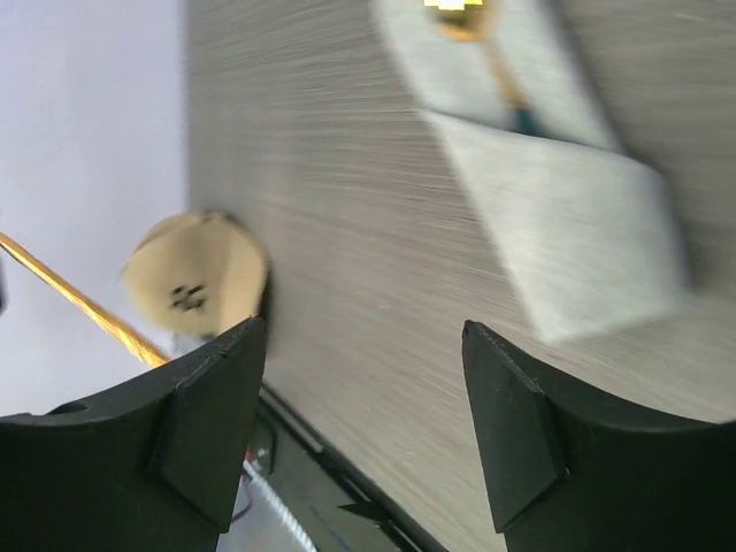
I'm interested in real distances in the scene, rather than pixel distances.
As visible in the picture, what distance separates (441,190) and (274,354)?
0.326 m

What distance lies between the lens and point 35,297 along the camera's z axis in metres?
0.706

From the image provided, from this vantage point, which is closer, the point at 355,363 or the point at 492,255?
the point at 492,255

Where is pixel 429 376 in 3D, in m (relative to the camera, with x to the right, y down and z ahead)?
(0.047, 0.079, 0.352)

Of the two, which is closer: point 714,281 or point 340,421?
point 714,281

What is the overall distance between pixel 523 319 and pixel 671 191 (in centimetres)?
10.8

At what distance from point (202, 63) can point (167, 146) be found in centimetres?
18.4

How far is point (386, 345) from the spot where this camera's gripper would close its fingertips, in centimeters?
24.3

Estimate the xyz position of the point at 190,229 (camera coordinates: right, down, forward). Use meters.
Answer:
(-0.234, -0.060, 0.586)

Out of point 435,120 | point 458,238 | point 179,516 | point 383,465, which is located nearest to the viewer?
point 179,516

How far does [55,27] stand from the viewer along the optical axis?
629 millimetres

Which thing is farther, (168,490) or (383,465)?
(383,465)

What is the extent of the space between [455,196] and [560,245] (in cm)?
9.9

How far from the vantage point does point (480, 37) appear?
0.267m

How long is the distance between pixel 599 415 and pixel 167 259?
22.69 inches

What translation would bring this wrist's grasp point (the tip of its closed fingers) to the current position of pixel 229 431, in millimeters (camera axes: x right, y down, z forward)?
(-32, 21, -38)

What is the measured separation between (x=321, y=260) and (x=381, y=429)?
171mm

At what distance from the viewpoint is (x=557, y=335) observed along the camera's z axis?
0.238m

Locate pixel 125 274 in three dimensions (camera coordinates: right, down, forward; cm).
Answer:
(-32.1, -0.2, 58.8)

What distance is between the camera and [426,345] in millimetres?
351

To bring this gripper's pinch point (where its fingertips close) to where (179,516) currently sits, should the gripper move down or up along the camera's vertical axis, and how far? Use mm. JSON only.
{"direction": "down", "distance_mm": 27}

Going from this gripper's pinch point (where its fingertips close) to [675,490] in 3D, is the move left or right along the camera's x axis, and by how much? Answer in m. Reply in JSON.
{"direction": "right", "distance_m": 0.037}

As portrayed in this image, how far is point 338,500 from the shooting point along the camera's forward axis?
47.2cm

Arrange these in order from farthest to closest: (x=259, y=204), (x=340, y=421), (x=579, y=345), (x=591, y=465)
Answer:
1. (x=259, y=204)
2. (x=340, y=421)
3. (x=579, y=345)
4. (x=591, y=465)

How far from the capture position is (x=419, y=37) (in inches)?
11.67

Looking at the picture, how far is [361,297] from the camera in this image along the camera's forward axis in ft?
1.339

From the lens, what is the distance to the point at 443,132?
0.286 m
